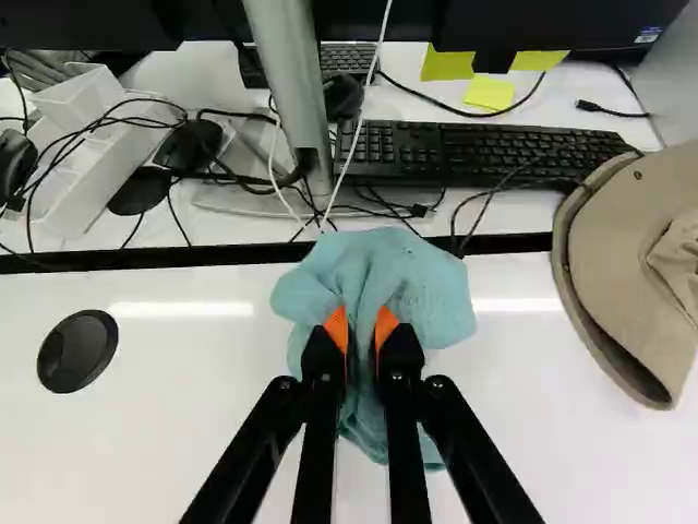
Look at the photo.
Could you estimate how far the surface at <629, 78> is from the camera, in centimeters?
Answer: 46.3 cm
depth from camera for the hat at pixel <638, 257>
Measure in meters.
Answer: 0.299 m
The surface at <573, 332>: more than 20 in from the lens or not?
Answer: no
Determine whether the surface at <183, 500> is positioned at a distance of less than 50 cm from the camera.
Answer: yes
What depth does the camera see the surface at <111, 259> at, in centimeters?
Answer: 32.5 cm
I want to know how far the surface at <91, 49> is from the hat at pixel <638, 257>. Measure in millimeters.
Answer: 668 mm
